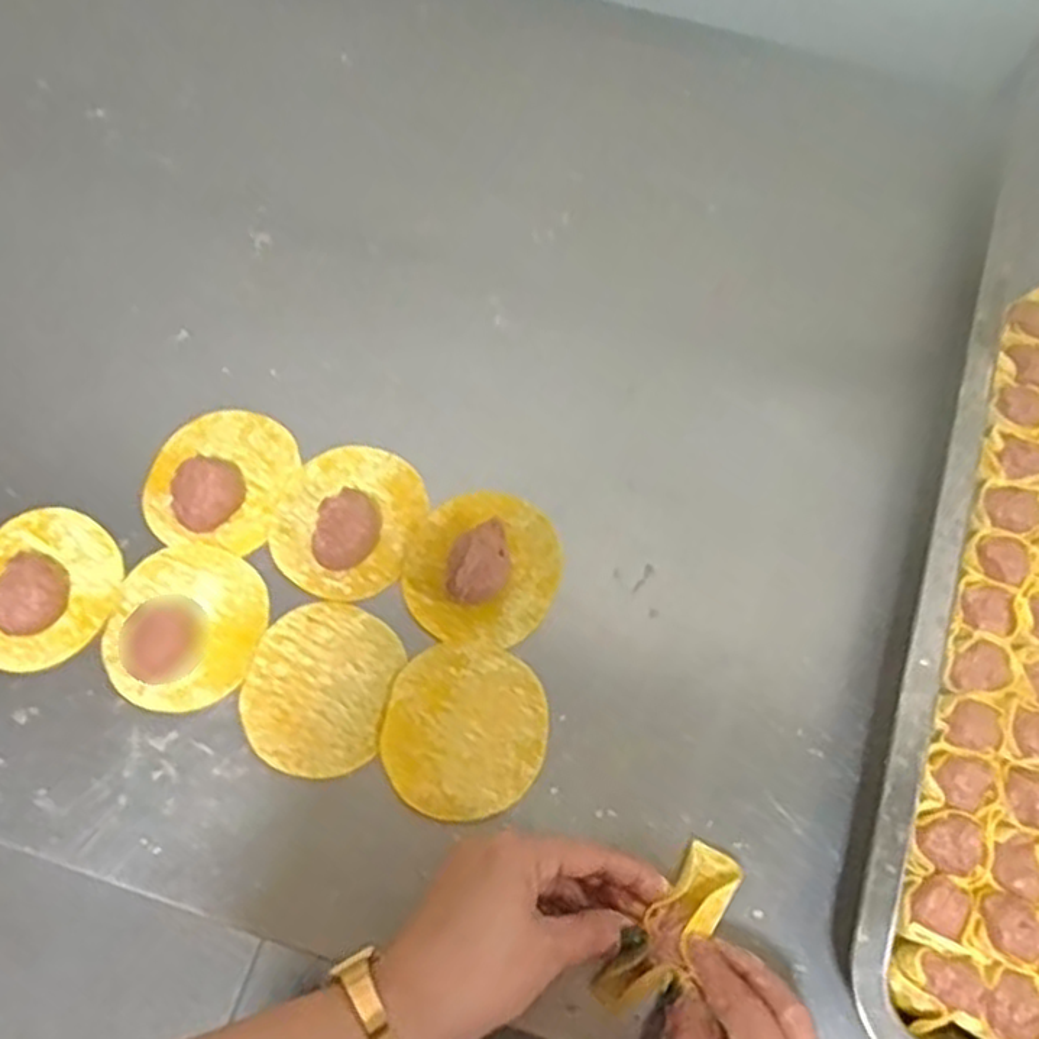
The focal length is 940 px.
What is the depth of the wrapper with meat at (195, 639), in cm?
47.1
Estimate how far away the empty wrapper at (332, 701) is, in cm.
46.7
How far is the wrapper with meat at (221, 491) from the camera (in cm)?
49.8
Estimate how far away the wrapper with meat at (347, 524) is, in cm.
48.9
